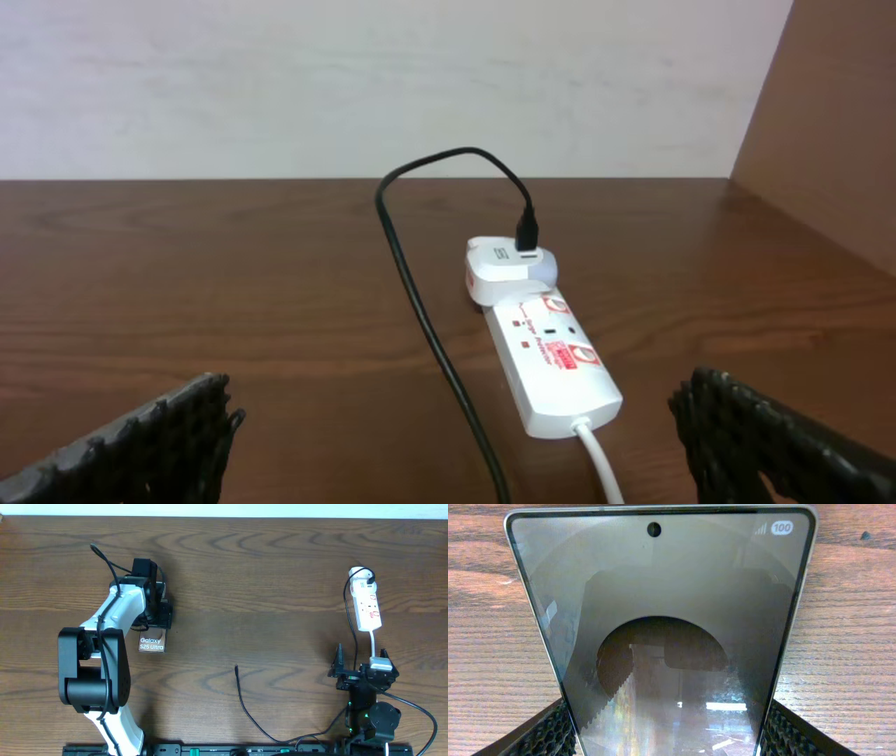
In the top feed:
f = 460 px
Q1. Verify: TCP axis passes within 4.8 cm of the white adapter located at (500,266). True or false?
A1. False

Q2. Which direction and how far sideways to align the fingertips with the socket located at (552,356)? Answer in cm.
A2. Just about 7.2 cm to the right.

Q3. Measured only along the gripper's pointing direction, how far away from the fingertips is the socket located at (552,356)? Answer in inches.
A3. 6.9 in along the approach axis.

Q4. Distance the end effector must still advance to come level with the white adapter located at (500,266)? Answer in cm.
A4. 23.5 cm forward.

